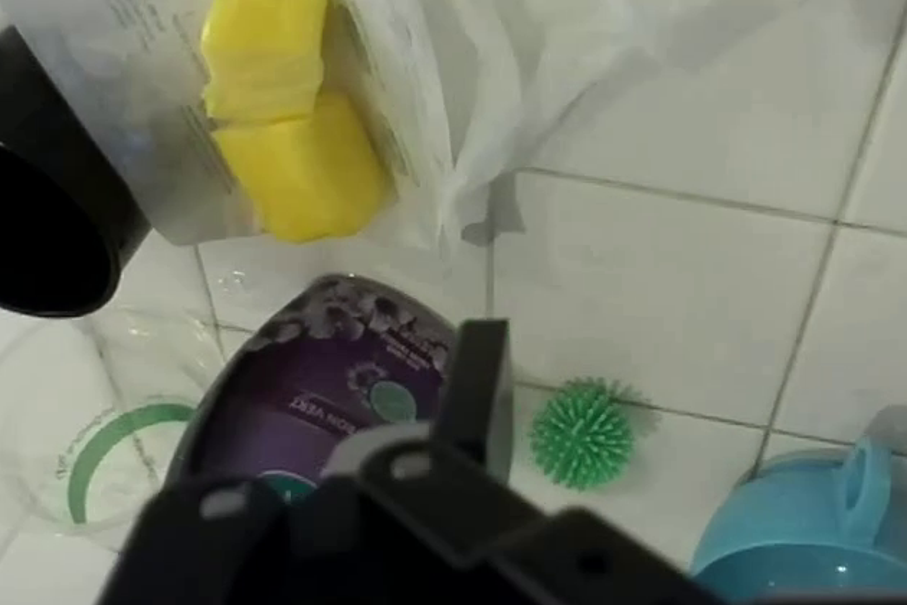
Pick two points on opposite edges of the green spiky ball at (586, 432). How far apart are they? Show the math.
Physical size ≈ 3.9 cm
Edge pixels: (533, 415), (633, 448)
Apparent size = √((633 − 533)² + (448 − 415)²) = 105 px
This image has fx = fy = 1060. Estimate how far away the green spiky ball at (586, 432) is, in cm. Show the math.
Depth = focal length × physical size / apparent size = 1060 × 3.9 / 105 = 39.4 cm
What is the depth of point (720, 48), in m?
0.29
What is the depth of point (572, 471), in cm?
38.7
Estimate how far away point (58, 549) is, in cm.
49.7
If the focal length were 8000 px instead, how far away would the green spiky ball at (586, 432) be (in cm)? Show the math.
Depth = focal length × physical size / apparent size = 8000 × 3.9 / 105 = 297.1 cm
